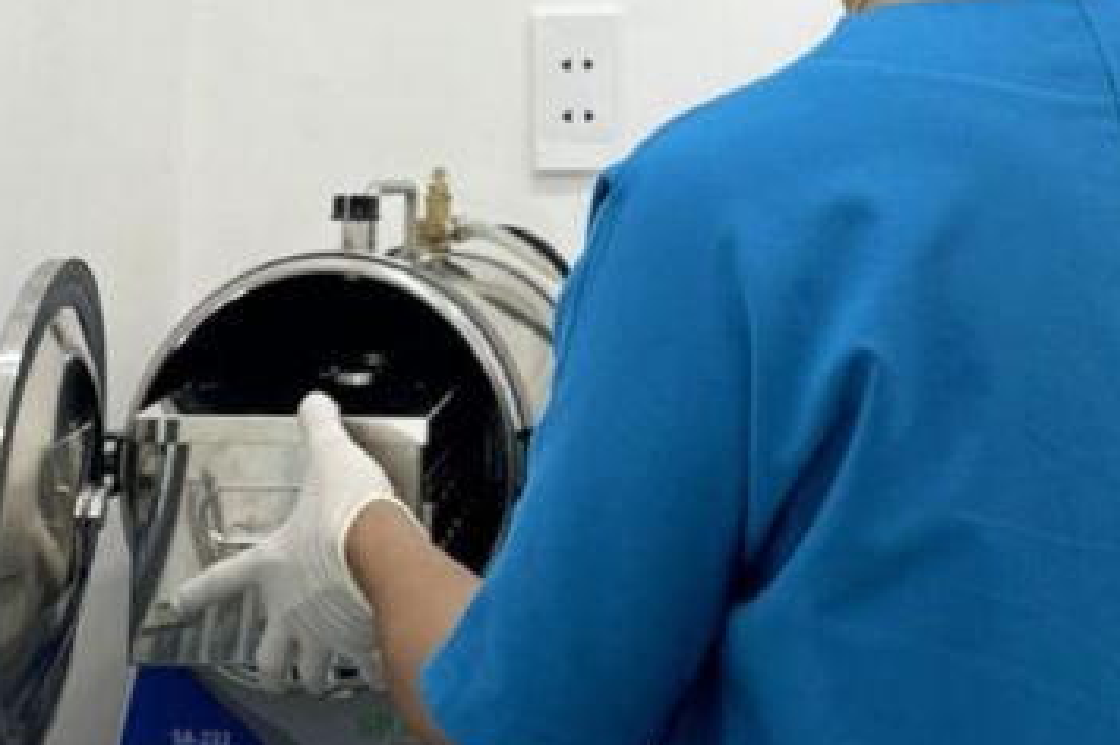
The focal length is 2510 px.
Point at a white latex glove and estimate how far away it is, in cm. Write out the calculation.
Location: (304, 566)
Endpoints: (272, 689), (336, 402)
Size in the image = sqrt((336 - 272)**2 + (689 - 402)**2) = 294 px
Real size ~ 16.9 cm
Depth = focal length * real size / size in the image = 2510 * 16.9 / 294 = 144.3 cm
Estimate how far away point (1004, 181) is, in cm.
116.3
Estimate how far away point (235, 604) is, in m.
1.48
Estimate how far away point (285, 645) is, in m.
1.47
